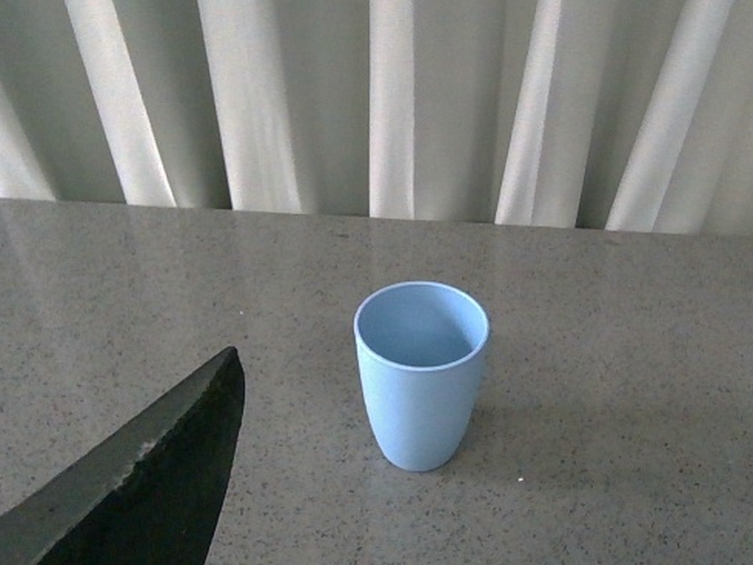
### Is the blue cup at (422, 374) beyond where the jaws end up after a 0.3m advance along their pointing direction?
no

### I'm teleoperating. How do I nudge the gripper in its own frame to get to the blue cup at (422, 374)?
left 0.016m, down 0.156m, forward 0.171m

